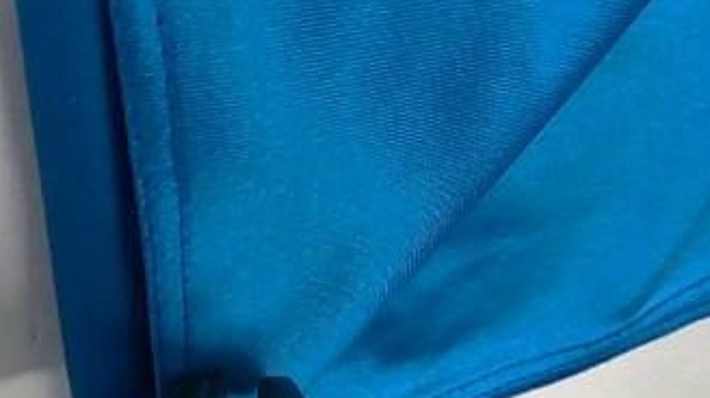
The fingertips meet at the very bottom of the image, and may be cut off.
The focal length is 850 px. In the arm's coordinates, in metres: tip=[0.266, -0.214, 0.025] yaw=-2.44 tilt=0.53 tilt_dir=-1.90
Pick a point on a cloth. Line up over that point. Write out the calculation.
Cloth: at (451, 78)
Going straight down, the gripper lands at: (208, 342)
Error right in the image ~ 0.050 m
Error up in the image ~ 0.043 m
Image right, in the arm's axes = (cos(yaw), sin(yaw)) = (cos(-2.44), sin(-2.44)) = (-0.764, -0.645)
Image up, in the arm's axes = (-sin(yaw), cos(yaw)) = (0.645, -0.764)
Move = error right * image right + error up * image up = 0.050 * (-0.764, -0.645) + 0.043 * (0.645, -0.764) = (-0.010, -0.065) m
Goal = tip + move = (0.266, -0.214) + (-0.010, -0.065) = (0.256, -0.279) m
Length of the move = sqrt((-0.010)**2 + (-0.065)**2) = 0.066 m
Lined up before the move (within 0.02 m)? 0.066 >= 0.02, so no
